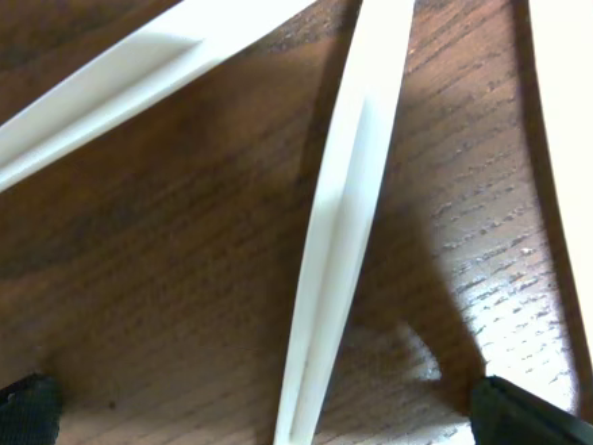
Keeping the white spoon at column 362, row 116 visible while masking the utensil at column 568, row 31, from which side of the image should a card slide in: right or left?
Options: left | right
right
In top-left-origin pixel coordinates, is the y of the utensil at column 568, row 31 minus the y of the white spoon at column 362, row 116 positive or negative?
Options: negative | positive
negative
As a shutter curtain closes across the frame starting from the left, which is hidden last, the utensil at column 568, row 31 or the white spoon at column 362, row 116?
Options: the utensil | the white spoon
the utensil
